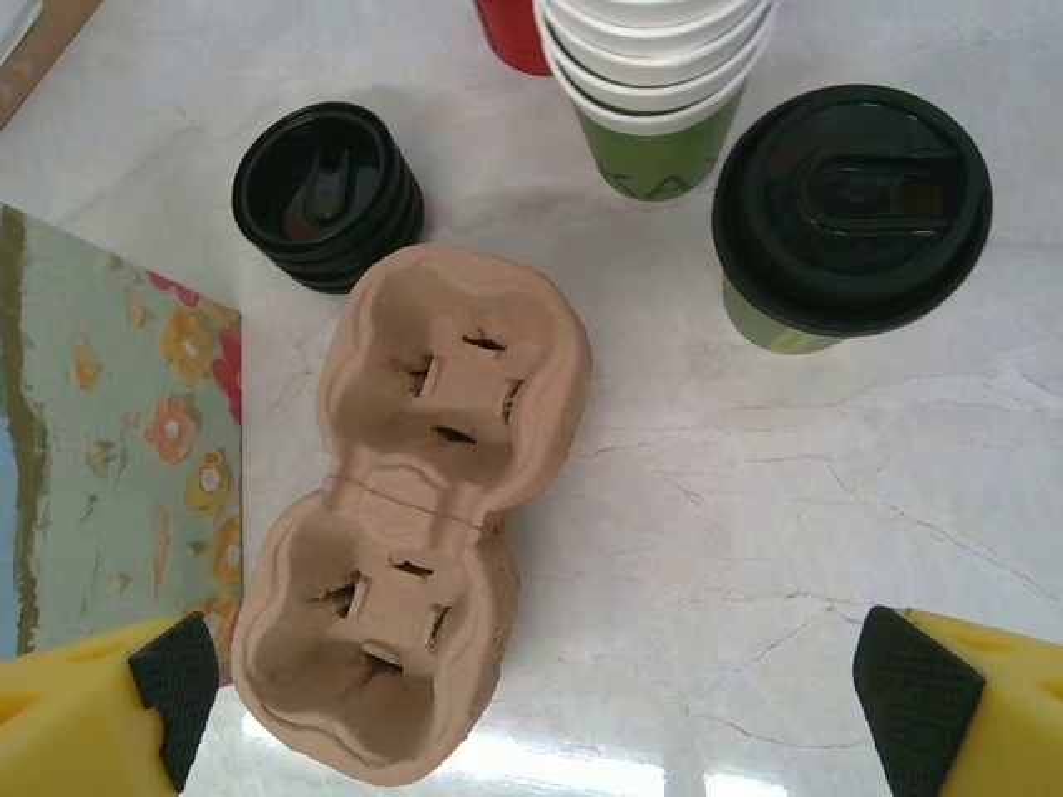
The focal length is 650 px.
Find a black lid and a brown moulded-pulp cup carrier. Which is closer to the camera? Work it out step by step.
Black lid: pixel (854, 203), depth ≈ 21.2 cm
Brown moulded-pulp cup carrier: pixel (374, 623), depth ≈ 29.8 cm
Compare the depths: 21.2 < 29.8
Answer: black lid
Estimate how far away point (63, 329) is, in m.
0.27
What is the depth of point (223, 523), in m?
0.36
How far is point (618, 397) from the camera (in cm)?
33.9
